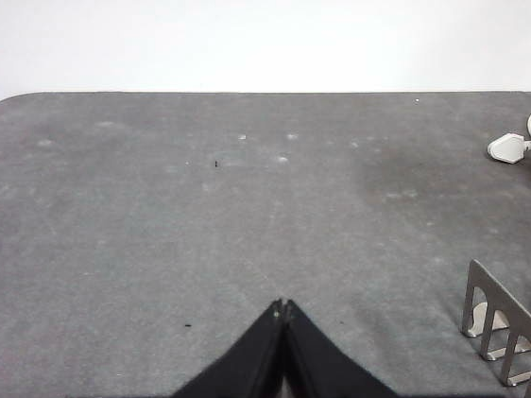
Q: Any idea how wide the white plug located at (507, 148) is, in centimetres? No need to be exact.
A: 4 centimeters.
